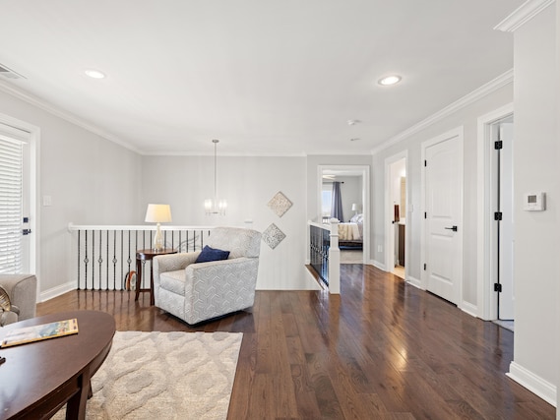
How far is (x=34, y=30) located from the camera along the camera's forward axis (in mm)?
2082

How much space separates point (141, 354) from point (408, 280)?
13.3 feet

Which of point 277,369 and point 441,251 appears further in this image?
point 441,251

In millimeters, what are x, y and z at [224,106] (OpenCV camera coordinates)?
(-698, -1299, 3666)

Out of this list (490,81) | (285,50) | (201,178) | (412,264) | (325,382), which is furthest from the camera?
(201,178)

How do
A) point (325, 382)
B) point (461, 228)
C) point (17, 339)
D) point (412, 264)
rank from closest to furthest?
point (17, 339) < point (325, 382) < point (461, 228) < point (412, 264)

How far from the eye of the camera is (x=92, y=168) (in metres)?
4.52

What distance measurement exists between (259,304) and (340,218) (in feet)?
27.4

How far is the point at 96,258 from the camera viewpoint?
15.6ft

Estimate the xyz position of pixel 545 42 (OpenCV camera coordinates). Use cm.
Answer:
(167, -105, 193)

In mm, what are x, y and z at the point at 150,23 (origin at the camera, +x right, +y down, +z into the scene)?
(-913, -1310, 2021)

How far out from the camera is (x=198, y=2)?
184 cm

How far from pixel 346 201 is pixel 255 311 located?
8837 mm

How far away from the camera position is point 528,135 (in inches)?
80.3

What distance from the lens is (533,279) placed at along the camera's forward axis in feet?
6.57

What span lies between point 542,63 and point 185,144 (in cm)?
525

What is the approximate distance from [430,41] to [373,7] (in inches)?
27.2

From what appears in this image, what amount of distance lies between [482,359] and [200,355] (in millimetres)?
2212

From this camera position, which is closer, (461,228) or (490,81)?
(490,81)

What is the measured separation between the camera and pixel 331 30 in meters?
2.15

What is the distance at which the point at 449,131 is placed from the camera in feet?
12.7

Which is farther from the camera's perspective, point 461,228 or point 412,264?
point 412,264

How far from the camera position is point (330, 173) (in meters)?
10.6
